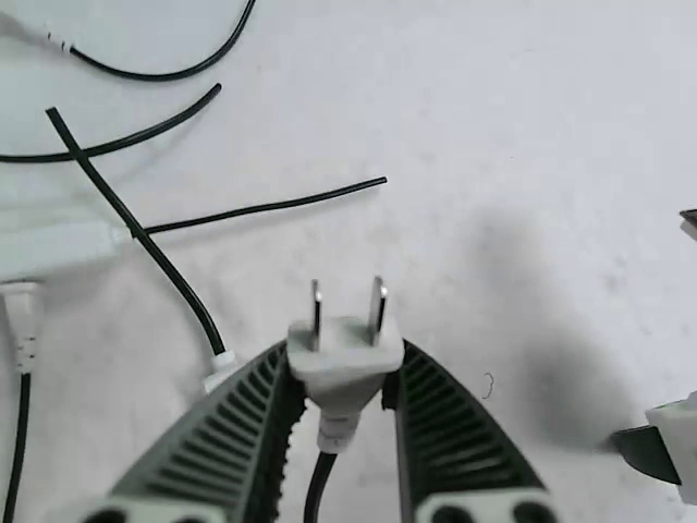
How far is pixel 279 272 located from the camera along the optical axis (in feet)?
0.842

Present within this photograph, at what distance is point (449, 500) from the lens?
0.079 meters

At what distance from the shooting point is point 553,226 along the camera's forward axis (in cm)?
28.8

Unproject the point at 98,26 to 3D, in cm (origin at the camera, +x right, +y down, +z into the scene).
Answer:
(-12.6, -12.1, 26.1)

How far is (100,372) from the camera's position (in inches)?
8.99

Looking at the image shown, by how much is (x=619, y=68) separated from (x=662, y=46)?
41mm

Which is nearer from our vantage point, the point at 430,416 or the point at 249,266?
the point at 430,416

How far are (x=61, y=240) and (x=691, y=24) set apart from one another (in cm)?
40.8

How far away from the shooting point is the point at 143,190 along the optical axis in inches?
9.97

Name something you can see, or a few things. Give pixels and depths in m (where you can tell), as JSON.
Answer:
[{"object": "white two-prong plug", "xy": [346, 353], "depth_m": 0.118}, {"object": "loose black cable", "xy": [164, 263]}]

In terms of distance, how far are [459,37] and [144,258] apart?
0.220 m

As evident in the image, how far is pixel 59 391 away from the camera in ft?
0.737

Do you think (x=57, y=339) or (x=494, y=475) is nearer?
(x=494, y=475)

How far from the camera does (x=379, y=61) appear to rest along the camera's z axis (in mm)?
287

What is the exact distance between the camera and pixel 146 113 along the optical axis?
260mm

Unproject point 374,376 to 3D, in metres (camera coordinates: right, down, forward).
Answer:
(0.009, 0.029, 0.118)

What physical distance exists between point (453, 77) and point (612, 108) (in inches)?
4.08
